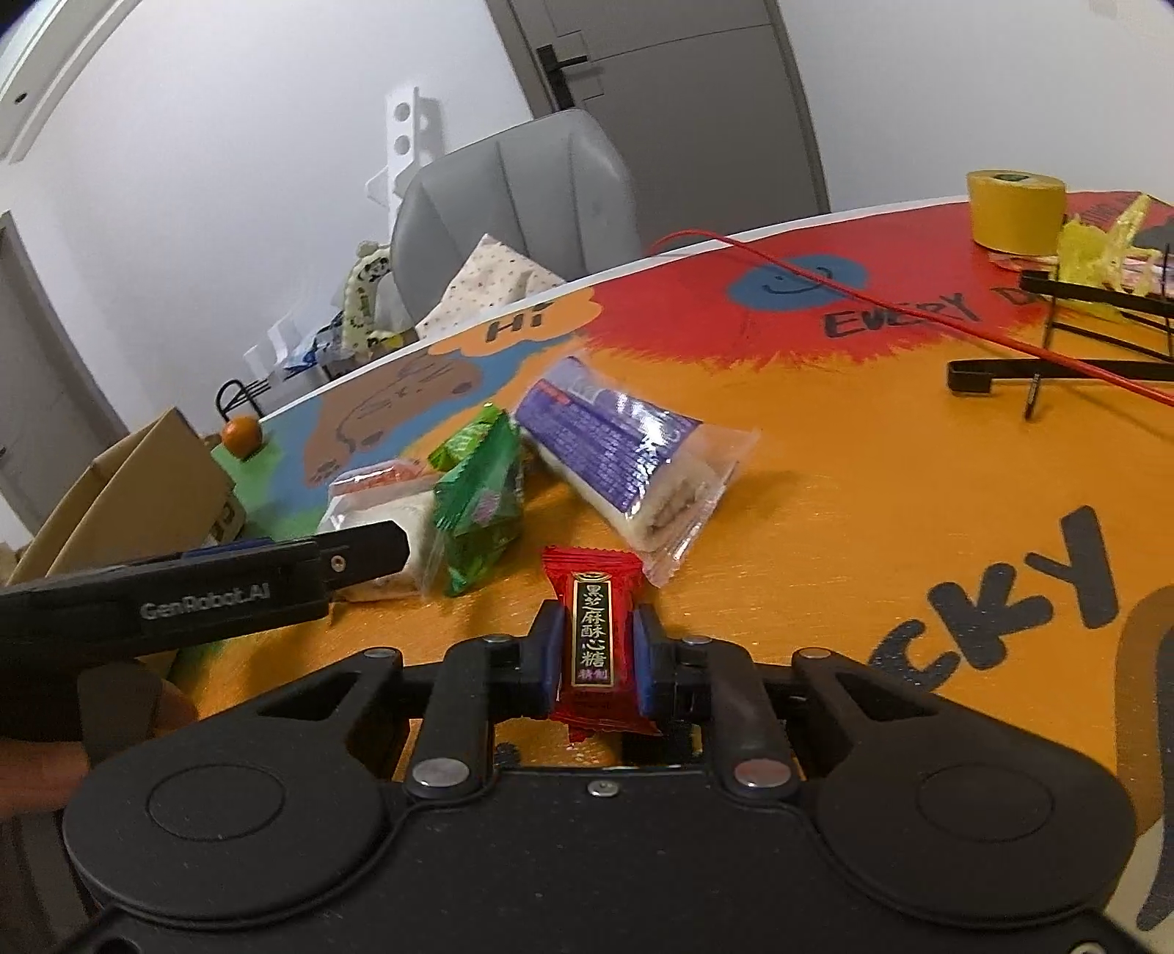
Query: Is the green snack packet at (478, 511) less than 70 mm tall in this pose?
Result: Yes
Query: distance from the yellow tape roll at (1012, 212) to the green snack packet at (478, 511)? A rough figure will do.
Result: About 378 mm
